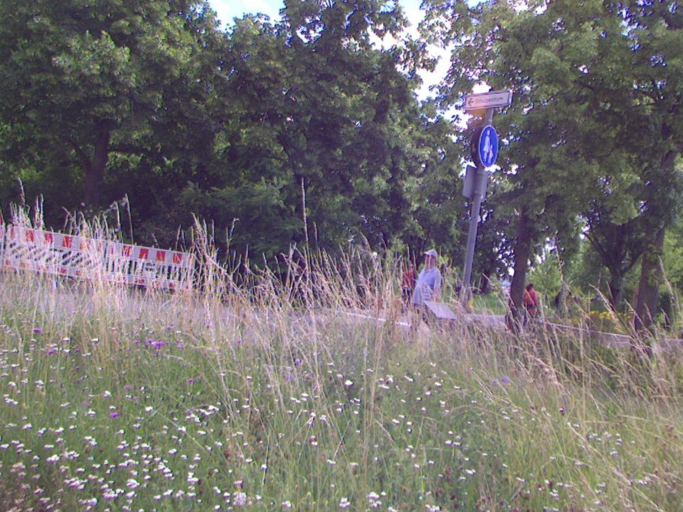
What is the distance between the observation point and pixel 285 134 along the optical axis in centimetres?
1901

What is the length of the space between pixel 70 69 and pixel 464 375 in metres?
12.5

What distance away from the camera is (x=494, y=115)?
22.0ft

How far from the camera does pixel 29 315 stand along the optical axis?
17.1ft

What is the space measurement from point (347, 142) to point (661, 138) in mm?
11613

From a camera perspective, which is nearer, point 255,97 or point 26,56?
point 26,56

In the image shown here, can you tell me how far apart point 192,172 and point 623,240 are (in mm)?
17432

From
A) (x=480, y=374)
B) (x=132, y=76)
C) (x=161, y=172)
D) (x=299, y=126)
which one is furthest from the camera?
(x=161, y=172)

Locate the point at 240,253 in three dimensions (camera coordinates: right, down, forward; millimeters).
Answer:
(-2669, -76, 17641)

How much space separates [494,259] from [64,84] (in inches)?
1512

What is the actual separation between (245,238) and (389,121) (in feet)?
19.0

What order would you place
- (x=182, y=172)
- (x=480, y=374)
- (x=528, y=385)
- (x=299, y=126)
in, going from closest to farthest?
1. (x=480, y=374)
2. (x=528, y=385)
3. (x=299, y=126)
4. (x=182, y=172)

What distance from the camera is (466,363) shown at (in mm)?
5270

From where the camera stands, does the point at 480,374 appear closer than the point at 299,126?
Yes

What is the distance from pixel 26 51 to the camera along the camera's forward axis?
16192 mm

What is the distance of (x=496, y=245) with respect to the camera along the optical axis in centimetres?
5231

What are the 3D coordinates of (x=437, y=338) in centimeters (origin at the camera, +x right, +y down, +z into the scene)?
(89, 74, 604)

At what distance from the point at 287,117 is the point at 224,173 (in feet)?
7.41

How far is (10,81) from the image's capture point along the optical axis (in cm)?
1968

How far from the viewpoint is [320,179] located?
1786cm

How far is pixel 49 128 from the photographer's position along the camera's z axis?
54.2ft

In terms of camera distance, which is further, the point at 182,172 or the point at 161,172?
the point at 161,172

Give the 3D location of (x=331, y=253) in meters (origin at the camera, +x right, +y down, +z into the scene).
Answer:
(-0.26, -0.09, 18.52)
